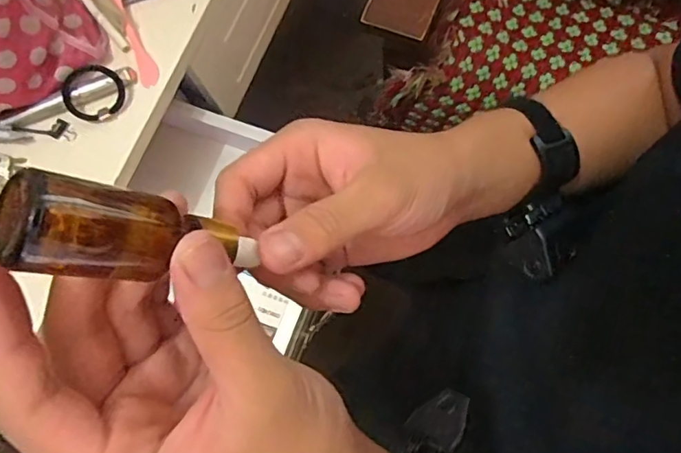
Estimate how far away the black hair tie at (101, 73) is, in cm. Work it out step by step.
Edges: (59, 93), (127, 93)
Actual size ≈ 6.4 cm
Size in the image = 127 − 59 = 68 px
Focal length ≈ 530 px
Distance = focal length × actual size ÷ size in the image = 530 × 6.4 ÷ 68 = 49.9 cm
